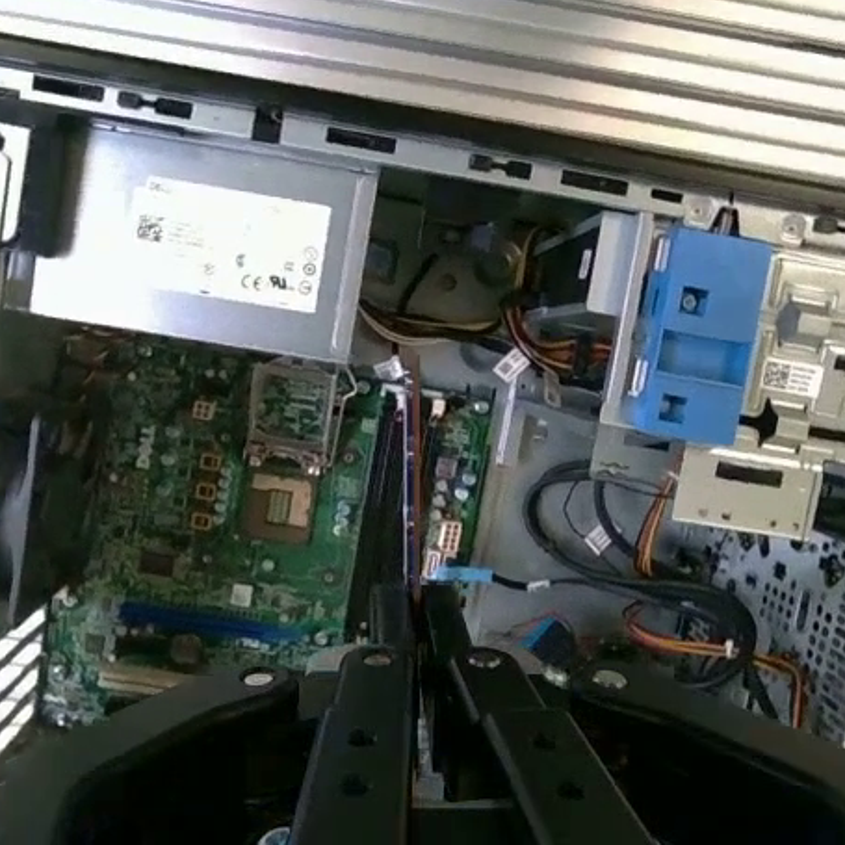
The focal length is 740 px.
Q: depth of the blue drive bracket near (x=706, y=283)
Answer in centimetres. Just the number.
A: 28.6
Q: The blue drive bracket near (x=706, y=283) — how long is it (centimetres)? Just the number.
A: 8.1
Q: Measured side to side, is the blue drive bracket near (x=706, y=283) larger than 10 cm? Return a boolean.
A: false
